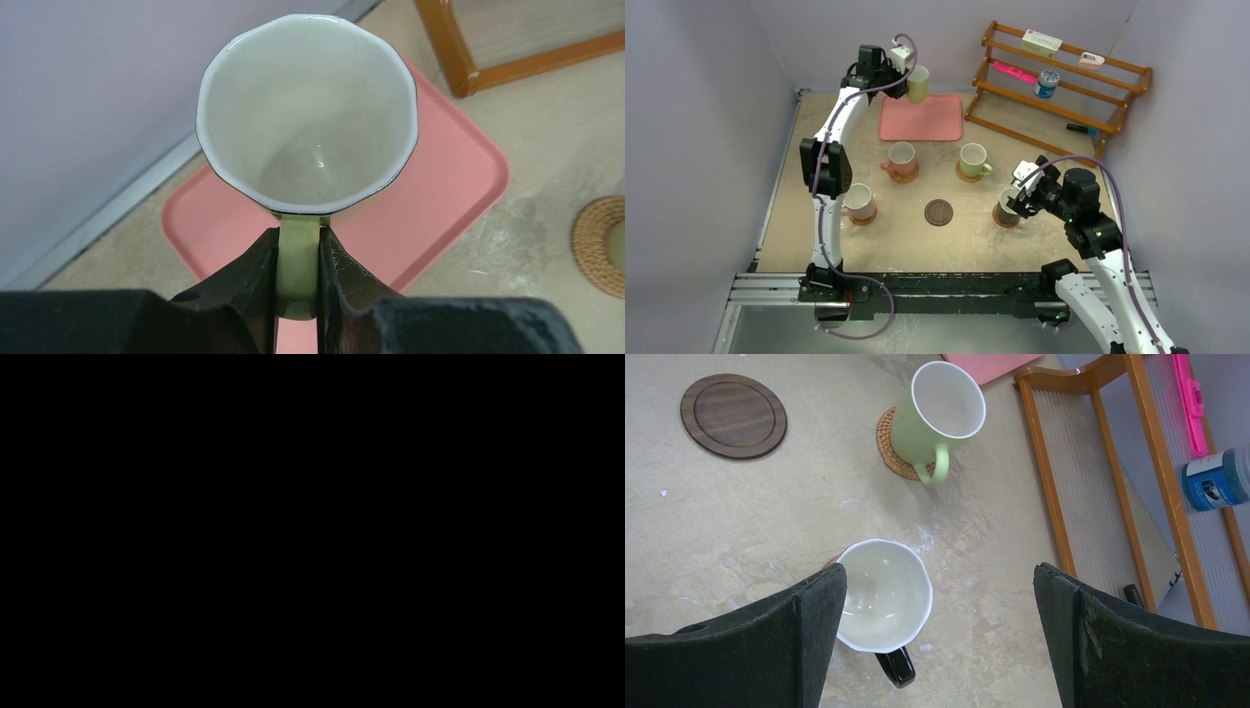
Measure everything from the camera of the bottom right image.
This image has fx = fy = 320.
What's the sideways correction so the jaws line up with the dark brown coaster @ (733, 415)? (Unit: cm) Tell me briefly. It's 20.8 cm left.
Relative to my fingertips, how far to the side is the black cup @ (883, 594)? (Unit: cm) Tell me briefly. Probably 5.8 cm left.
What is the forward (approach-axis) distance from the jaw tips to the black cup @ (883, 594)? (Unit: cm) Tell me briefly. Roughly 7.3 cm.
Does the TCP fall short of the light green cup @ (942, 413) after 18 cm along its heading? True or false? True
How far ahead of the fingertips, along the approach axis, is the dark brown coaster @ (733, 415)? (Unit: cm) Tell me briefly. 21.0 cm from the fingertips.
